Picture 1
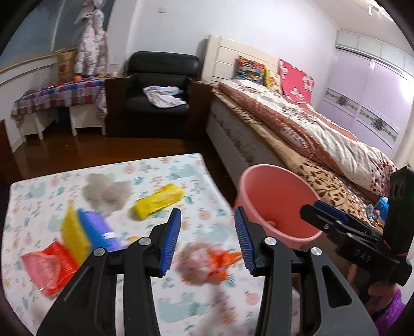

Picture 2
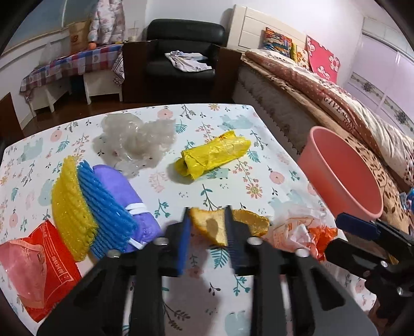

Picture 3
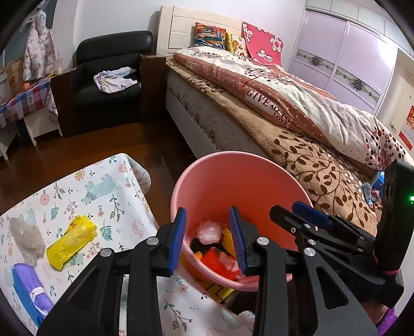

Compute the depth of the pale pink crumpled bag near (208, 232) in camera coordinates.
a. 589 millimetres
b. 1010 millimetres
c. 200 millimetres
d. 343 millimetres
d
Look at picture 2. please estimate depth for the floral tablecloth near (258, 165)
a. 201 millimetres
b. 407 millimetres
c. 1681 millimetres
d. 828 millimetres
a
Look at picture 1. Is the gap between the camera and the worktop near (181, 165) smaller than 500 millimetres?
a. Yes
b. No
a
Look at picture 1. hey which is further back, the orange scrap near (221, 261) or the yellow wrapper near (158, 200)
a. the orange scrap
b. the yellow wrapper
b
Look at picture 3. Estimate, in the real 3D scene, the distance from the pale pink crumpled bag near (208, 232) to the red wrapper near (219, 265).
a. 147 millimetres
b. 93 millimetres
b
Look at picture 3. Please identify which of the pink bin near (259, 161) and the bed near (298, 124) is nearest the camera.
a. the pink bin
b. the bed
a
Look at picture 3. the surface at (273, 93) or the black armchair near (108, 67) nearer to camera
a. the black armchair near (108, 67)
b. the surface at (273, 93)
b
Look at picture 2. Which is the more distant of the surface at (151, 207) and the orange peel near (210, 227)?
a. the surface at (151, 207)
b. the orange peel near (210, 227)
a
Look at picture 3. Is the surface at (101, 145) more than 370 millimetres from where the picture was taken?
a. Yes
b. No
a
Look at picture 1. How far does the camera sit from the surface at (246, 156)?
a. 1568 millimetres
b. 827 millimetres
b
